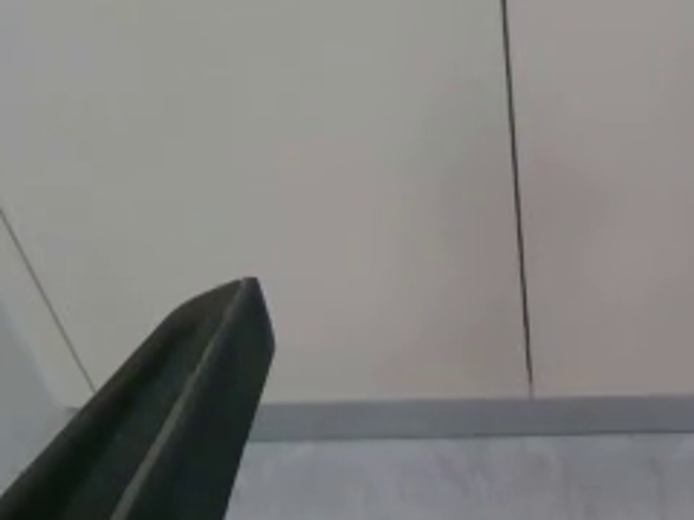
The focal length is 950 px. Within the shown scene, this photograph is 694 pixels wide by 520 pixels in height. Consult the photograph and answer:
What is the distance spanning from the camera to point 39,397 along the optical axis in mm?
912

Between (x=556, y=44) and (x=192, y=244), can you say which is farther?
(x=192, y=244)

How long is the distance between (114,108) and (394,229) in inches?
8.64

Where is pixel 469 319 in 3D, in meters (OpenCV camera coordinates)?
(0.108, 0.051, 0.822)

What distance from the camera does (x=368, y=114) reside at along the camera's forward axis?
2.324 feet

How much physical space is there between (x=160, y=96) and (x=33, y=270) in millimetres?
212

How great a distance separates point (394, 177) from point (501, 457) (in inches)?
14.66

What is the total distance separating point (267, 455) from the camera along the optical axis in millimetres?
1027

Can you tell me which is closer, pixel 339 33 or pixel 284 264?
pixel 339 33

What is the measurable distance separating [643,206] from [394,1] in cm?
24.5

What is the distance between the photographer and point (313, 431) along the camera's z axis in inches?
40.47

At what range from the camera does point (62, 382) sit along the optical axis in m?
0.927

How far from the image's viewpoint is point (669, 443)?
939 mm

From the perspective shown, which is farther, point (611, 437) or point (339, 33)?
point (611, 437)

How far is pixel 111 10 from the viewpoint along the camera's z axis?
68.9 centimetres

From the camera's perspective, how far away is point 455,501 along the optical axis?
0.939 m

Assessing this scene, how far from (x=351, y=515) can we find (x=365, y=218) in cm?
34.2

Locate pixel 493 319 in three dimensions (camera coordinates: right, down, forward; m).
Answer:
(0.127, 0.051, 0.819)

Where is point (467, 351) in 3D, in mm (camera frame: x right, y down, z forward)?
(109, 82, 850)

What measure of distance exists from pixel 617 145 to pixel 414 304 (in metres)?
0.229

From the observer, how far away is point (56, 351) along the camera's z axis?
35.57 inches
